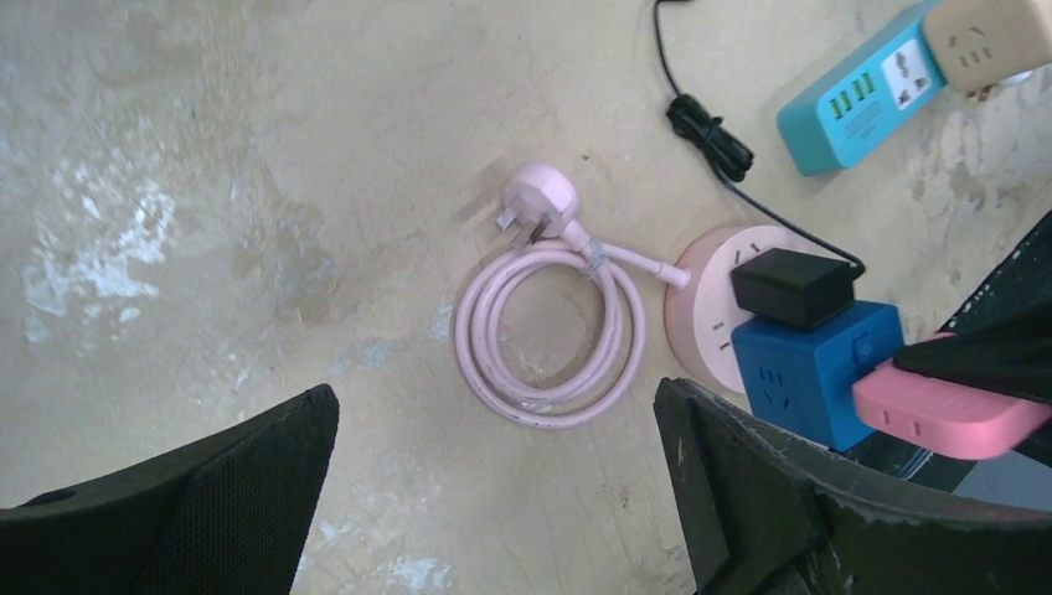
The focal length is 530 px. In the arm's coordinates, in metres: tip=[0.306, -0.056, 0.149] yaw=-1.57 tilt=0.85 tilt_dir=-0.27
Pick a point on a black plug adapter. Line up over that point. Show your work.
Black plug adapter: pixel (794, 285)
Going straight down, the gripper lands at: (440, 341)
Gap right in the picture ≈ 0.161 m
Gap up in the picture ≈ 0.030 m
Picture right, in the arm's axes = (cos(yaw), sin(yaw)) = (cos(-1.57), sin(-1.57)) = (0.001, -1.000)
Picture up, in the arm's axes = (-sin(yaw), cos(yaw)) = (1.000, 0.001)
Move = gap right × picture right + gap up × picture up = 0.161 × (0.001, -1.000) + 0.030 × (1.000, 0.001) = (0.030, -0.161) m
Target = tip + move = (0.306, -0.056) + (0.030, -0.161) = (0.336, -0.217) m
Length of the move = √(0.030² + (-0.161)²) = 0.164 m
Lined up before the move (within 0.02 m)? 0.164 ≥ 0.02, so no
